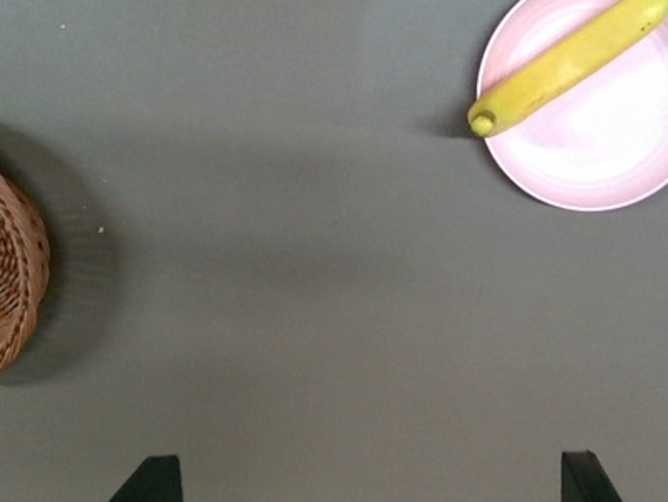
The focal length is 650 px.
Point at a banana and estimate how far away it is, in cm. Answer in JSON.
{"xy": [618, 27], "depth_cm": 49.0}
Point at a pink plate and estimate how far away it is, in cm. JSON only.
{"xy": [612, 142], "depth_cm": 55.5}
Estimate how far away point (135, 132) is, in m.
0.56
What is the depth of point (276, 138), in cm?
56.5
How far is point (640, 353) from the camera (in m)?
0.60
